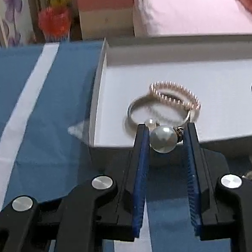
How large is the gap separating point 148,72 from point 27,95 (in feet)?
0.556

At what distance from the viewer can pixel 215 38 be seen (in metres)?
0.363

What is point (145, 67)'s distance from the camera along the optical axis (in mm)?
364

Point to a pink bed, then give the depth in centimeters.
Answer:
(209, 2), 138.6 centimeters

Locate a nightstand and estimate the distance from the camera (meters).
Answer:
[103, 2], 1.831 meters

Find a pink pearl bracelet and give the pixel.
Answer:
(175,93)

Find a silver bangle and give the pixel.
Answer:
(138, 103)

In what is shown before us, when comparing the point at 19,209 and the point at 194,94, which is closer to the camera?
the point at 19,209

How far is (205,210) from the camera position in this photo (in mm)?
72

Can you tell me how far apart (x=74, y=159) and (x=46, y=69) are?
7.21 inches

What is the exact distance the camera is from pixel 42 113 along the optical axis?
30.9 cm

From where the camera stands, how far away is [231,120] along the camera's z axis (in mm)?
275

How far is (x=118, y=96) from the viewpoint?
320mm

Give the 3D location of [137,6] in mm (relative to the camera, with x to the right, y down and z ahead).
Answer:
(63, -812, 1673)

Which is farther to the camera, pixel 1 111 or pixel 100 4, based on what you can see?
pixel 100 4

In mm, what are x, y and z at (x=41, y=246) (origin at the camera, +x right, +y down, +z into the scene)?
(-26, 37, 70)

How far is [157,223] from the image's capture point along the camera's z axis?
20.2cm

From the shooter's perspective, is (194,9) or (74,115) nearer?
(74,115)

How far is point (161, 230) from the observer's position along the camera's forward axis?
0.198 m

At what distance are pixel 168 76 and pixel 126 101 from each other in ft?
0.242

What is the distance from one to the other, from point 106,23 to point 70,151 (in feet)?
6.153
